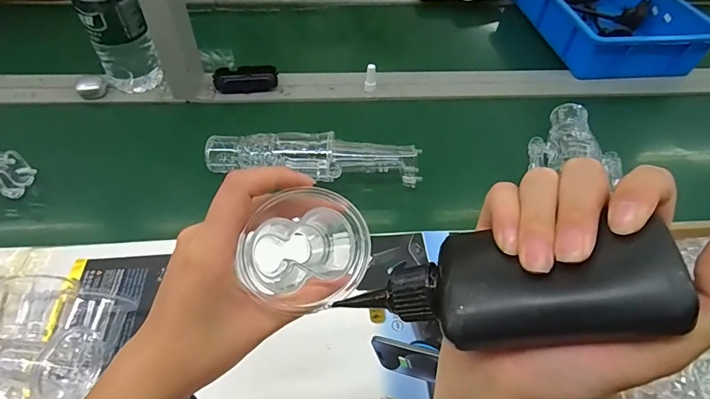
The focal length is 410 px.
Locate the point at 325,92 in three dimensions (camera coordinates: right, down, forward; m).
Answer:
(-0.054, -0.195, 0.747)

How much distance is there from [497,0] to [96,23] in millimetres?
867

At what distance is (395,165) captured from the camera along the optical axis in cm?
58.5

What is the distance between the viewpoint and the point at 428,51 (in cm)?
105.9

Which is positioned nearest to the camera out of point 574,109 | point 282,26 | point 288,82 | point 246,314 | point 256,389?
point 246,314

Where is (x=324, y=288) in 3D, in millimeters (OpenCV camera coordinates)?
(-17, 49, 226)

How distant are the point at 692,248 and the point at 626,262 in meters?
0.43

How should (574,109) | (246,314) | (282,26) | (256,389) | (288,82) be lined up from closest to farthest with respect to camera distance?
(246,314), (256,389), (574,109), (288,82), (282,26)

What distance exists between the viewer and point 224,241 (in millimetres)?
200

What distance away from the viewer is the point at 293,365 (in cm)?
42.1

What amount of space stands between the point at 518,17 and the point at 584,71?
334mm

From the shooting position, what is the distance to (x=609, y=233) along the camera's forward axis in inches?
6.36

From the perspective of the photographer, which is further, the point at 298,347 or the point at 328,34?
the point at 328,34

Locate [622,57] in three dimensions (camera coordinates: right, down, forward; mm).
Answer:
(501, -267, 766)

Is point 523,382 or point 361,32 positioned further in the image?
point 361,32

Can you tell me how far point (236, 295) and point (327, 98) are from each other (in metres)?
0.59

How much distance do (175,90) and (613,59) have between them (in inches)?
31.73

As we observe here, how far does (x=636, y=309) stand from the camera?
5.65 inches

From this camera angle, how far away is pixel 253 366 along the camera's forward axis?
0.42 metres

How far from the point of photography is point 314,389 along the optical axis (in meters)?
0.41

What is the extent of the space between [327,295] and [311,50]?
3.026ft

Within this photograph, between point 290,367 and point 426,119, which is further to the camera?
point 426,119

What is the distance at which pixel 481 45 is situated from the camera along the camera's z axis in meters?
1.05
